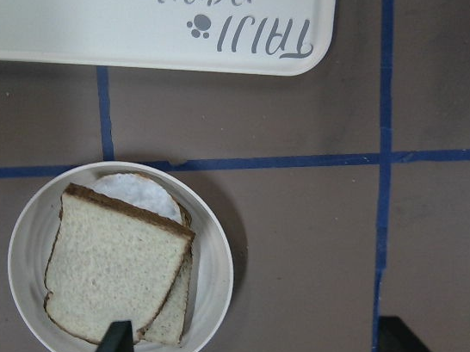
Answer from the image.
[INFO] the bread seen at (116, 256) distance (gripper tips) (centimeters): 19.8
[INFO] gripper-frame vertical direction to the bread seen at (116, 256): down
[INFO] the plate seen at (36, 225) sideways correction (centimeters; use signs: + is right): -17.9
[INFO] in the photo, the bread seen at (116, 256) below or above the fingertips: above
